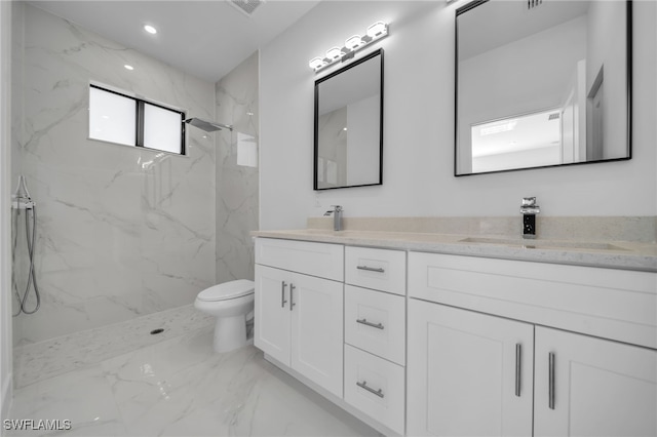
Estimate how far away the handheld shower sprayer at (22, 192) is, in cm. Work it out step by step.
Edge pixels: (23, 176), (23, 210)
Physical size ≈ 25.5 cm
Apparent size = 210 - 176 = 34 px
Focal length ≈ 250 px
Depth = focal length × physical size / apparent size = 250 × 25.5 / 34 = 187.5 cm
